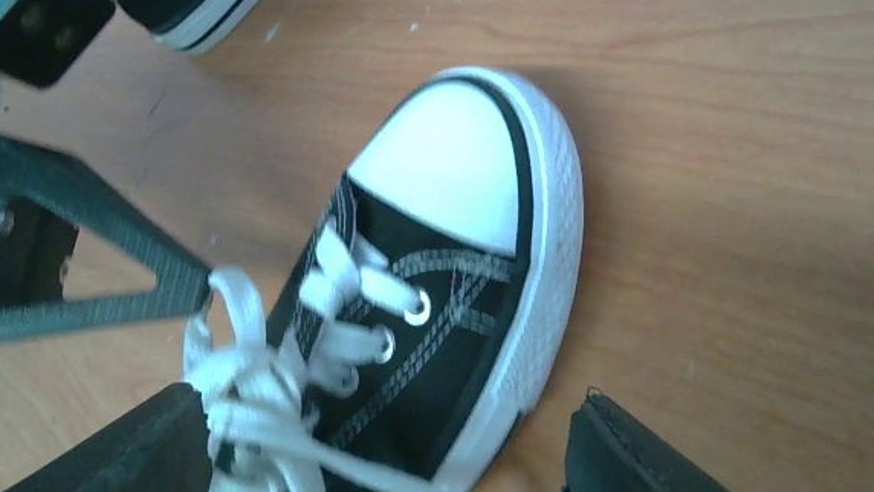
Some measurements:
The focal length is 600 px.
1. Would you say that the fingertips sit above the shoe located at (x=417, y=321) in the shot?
No
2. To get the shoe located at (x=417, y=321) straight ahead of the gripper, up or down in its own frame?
Down
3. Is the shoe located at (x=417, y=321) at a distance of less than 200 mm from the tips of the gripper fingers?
Yes
